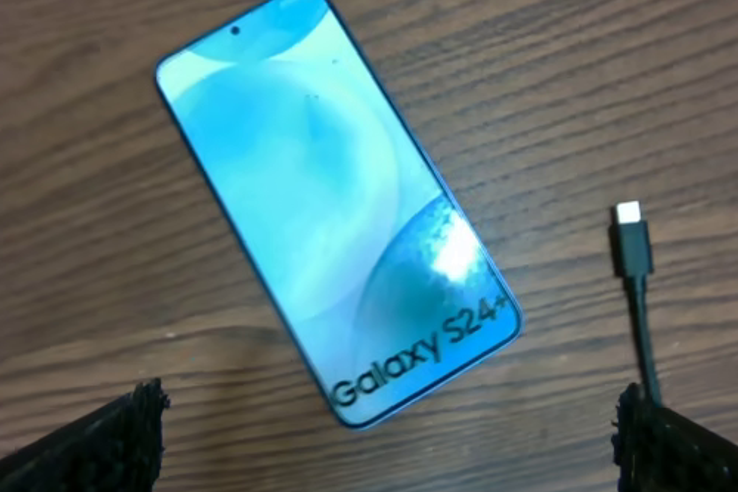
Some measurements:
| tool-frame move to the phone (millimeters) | left by 18 / up by 10 / forward by 94 |
